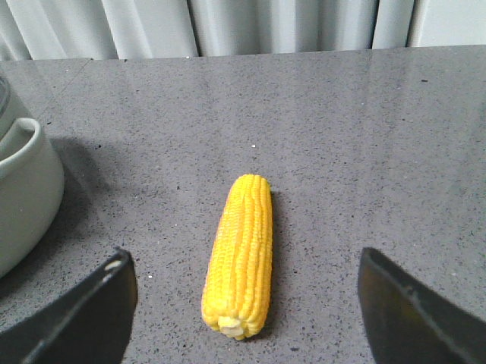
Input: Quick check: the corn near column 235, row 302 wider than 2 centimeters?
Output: yep
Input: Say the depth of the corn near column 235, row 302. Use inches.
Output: 10.5 inches
